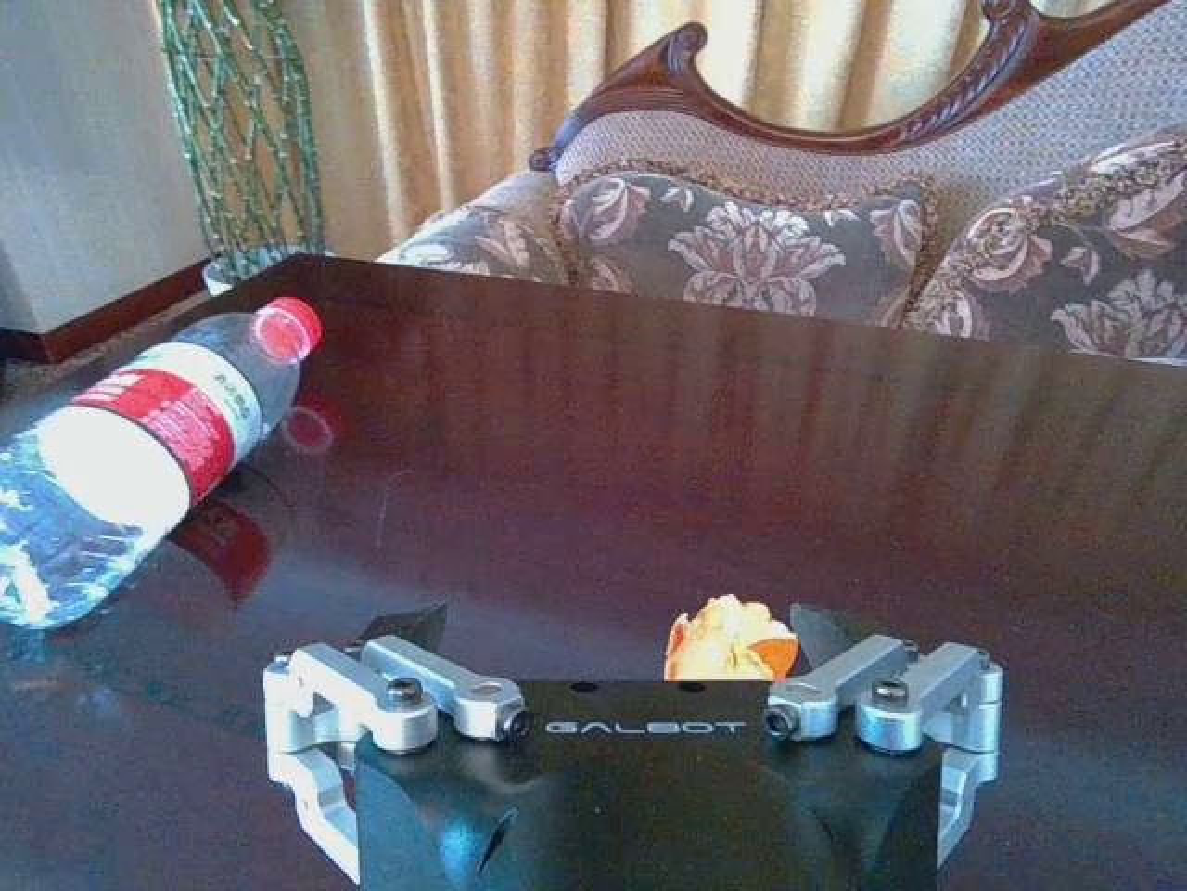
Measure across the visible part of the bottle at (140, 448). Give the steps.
Actual size ≈ 6.0 cm
Edge pixels: (83, 392), (195, 503)
Size in pixels = √((195 − 83)² + (503 − 392)²) = 158 px
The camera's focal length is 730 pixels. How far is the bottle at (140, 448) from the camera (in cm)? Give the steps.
Depth = focal length × actual size ÷ size in pixels = 730 × 6.0 ÷ 158 = 27.7 cm
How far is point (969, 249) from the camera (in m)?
1.261
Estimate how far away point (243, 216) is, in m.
1.866
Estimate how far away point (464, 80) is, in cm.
214.9
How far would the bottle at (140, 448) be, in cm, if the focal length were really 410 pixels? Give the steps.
Depth = focal length × actual size ÷ size in pixels = 410 × 6.0 ÷ 158 = 15.6 cm
